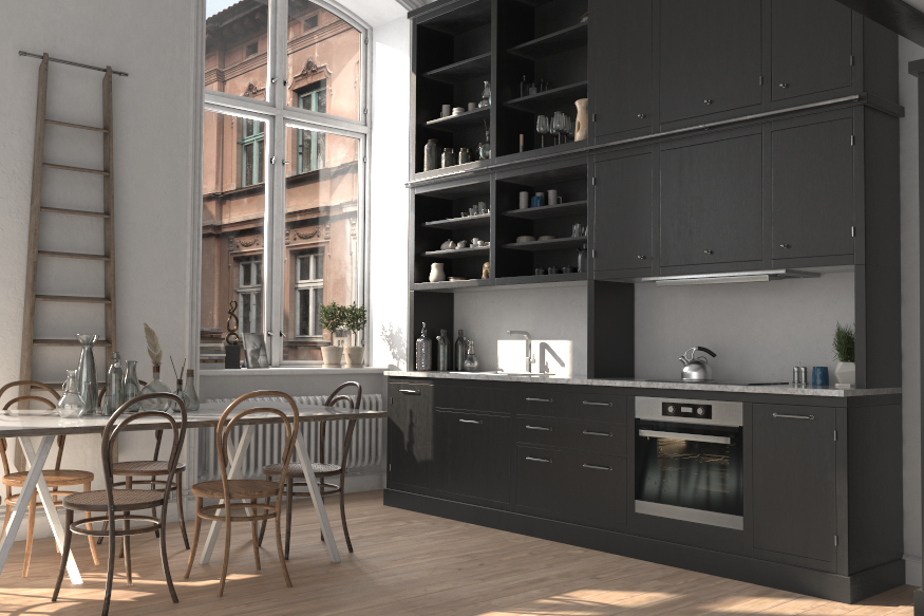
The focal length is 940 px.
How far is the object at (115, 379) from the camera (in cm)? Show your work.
Edge pixels: (117, 352), (111, 414)
Physical span ≈ 30.7 cm
Span in the image = √((117 − 111)² + (414 − 352)²) = 62 px
Depth = focal length × physical span ÷ span in the image = 940 × 30.7 ÷ 62 = 465.5 cm
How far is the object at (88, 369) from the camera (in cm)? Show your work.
Edge pixels: (86, 334), (88, 414)
Physical span ≈ 39.0 cm
Span in the image = √((88 − 86)² + (414 − 334)²) = 80 px
Depth = focal length × physical span ÷ span in the image = 940 × 39.0 ÷ 80 = 458.2 cm
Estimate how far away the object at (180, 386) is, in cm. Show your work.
Edge pixels: (183, 361), (186, 410)
Physical span ≈ 25.4 cm
Span in the image = √((186 − 183)² + (410 − 361)²) = 49 px
Depth = focal length × physical span ÷ span in the image = 940 × 25.4 ÷ 49 = 487.3 cm
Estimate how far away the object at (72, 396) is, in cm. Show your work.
Edge pixels: (70, 370), (70, 417)
Physical span ≈ 21.6 cm
Span in the image = 417 − 370 = 47 px
Depth = focal length × physical span ÷ span in the image = 940 × 21.6 ÷ 47 = 432.0 cm
